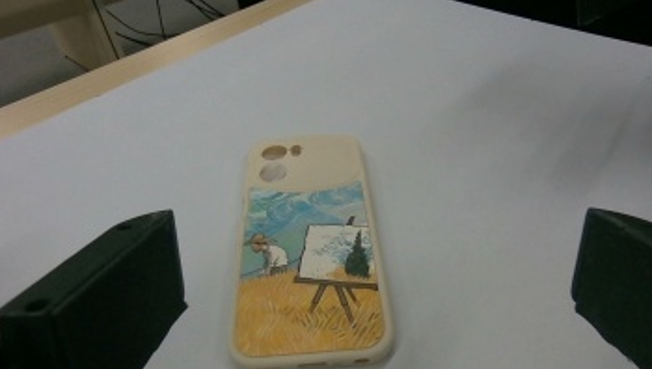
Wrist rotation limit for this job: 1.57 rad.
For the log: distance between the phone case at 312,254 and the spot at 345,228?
27 millimetres
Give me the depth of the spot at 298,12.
500 millimetres
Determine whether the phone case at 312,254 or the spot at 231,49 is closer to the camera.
the phone case at 312,254
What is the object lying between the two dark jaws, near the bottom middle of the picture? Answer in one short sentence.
It is a cream phone case with a painted scene on its back.
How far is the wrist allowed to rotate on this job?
Up to 1.57 rad
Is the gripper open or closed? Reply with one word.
Open
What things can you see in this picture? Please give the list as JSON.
["phone case", "white table", "two dark gripper fingers", "wooden edge", "dark cables"]
